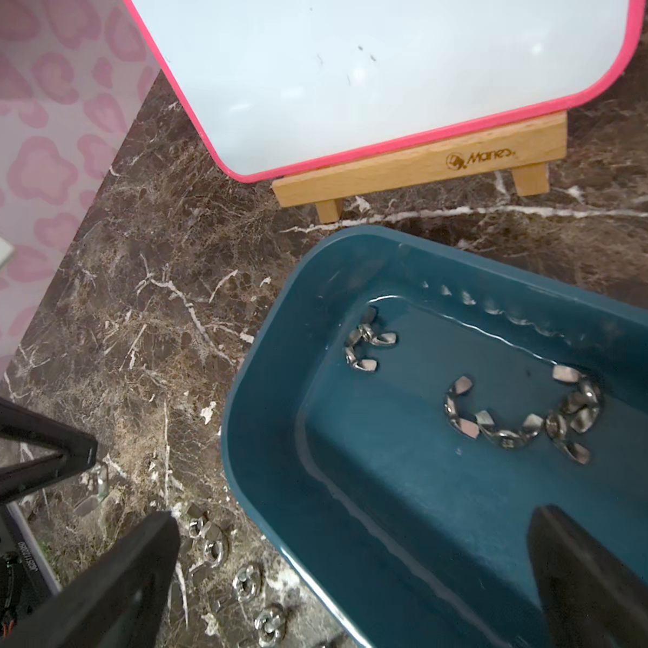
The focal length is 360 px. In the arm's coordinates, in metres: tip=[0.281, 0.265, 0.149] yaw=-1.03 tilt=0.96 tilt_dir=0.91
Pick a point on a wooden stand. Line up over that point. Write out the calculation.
Wooden stand: at (521, 147)
Where the gripper would land: (457, 512)
Error right in the picture ≈ 0.065 m
Error up in the picture ≈ 0.169 m
Picture right, in the arm's axes = (cos(yaw), sin(yaw)) = (cos(-1.03), sin(-1.03)) = (0.515, -0.857)
Picture up, in the arm's axes = (-sin(yaw), cos(yaw)) = (0.857, 0.515)
Move = error right × picture right + error up × picture up = 0.065 × (0.515, -0.857) + 0.169 × (0.857, 0.515) = (0.178, 0.031) m
New position = tip + move = (0.281, 0.265) + (0.178, 0.031) = (0.459, 0.296) m
Distance to move = √(0.178² + 0.031²) = 0.181 m
Already lined up (within 0.02 m)? 0.181 ≥ 0.02, so no
